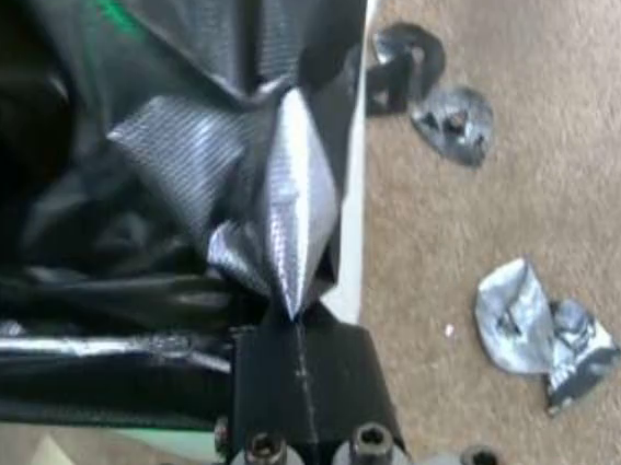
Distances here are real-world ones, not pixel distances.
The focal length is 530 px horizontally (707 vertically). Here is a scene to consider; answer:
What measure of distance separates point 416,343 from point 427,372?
1.7 cm

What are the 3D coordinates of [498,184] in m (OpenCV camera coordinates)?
(0.137, -0.026, 0.410)

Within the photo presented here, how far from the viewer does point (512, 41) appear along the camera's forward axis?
1.481ft

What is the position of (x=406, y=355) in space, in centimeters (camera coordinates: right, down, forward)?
(6.6, 6.4, 37.6)

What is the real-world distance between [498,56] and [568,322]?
0.173 meters

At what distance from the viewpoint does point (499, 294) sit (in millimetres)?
379

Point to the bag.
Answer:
(275, 196)

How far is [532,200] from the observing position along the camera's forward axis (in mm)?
403

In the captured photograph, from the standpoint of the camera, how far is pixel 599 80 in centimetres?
42.9

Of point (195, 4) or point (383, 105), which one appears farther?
point (383, 105)

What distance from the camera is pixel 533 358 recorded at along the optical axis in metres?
0.363

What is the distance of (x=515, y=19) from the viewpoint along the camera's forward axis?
0.458 m

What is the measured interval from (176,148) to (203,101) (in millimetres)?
11

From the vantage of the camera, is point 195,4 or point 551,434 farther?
point 551,434

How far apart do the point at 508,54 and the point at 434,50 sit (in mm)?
57

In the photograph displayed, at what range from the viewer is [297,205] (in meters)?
0.122

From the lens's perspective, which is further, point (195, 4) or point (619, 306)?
point (619, 306)

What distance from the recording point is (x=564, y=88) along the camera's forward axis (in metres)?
0.431
